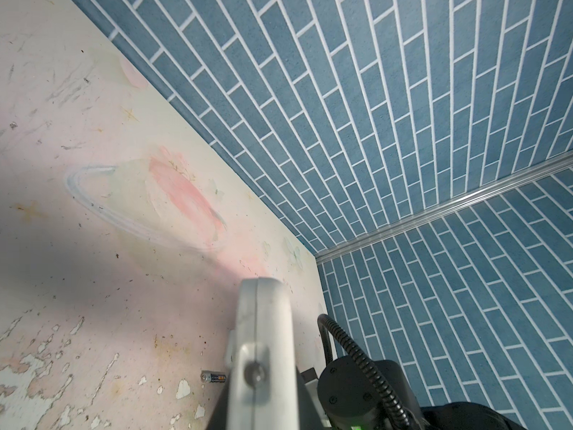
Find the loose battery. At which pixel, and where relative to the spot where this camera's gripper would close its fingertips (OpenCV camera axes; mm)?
[213,378], offset (-85, 142, 203)

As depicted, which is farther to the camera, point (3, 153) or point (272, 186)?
point (272, 186)

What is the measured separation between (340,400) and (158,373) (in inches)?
7.61

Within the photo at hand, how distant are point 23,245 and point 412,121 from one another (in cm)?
73.6

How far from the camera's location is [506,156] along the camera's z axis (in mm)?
779

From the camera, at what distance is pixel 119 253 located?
0.842 ft

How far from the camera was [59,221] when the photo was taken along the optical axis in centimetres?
21.5

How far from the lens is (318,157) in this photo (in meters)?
0.68

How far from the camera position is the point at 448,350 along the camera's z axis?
706 millimetres

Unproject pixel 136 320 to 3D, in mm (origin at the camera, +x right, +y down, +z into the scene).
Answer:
(-166, 108, 242)

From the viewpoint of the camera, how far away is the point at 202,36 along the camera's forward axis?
44.6 cm

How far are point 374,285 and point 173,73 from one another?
2.781ft

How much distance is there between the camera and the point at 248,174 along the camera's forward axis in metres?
0.69

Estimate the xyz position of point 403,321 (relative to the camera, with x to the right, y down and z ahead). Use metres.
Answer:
(0.371, 0.325, 0.794)

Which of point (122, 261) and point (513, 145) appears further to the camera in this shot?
point (513, 145)

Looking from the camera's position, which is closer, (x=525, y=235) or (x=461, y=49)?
(x=461, y=49)

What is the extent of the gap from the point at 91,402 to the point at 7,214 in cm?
16.7

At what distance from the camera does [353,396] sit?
184mm
